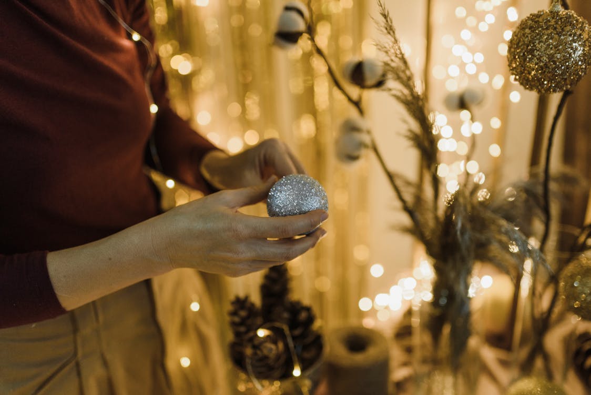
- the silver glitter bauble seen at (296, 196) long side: 5.7cm
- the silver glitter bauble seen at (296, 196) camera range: 56.4cm
